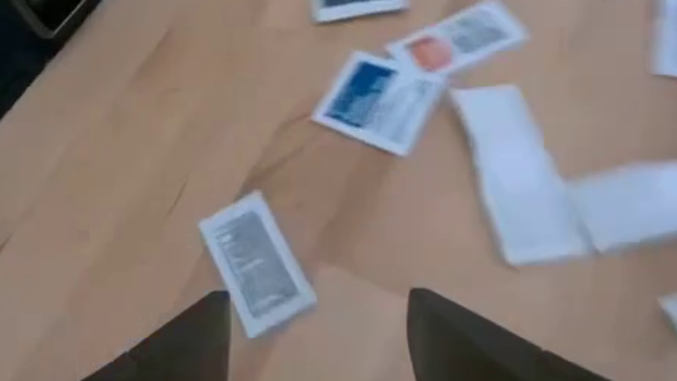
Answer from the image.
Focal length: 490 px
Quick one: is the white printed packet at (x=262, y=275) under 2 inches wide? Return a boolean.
true
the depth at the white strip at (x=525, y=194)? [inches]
about 8.2 inches
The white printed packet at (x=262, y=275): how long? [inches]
about 2.3 inches
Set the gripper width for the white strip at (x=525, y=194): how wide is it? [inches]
about 1.3 inches
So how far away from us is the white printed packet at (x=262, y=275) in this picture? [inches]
about 8.3 inches
